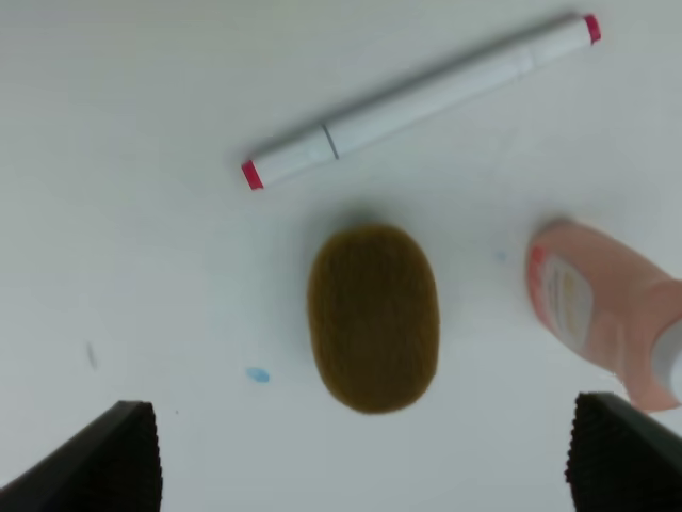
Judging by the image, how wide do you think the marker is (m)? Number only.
0.013
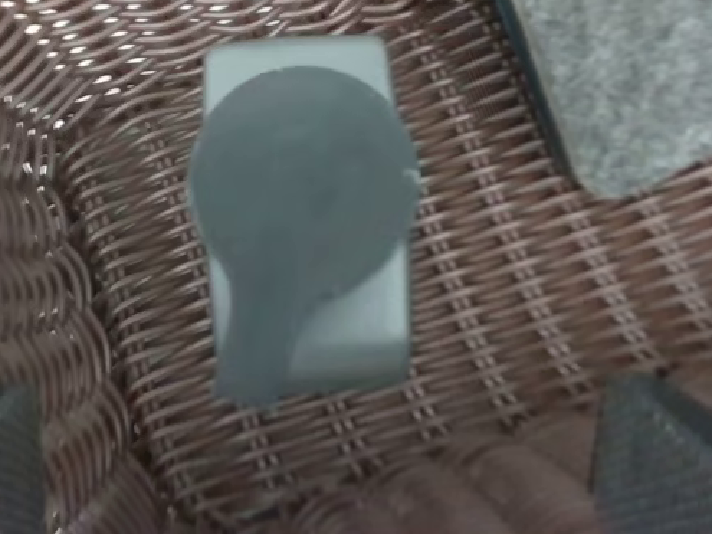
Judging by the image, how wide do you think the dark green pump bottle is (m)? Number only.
0.032
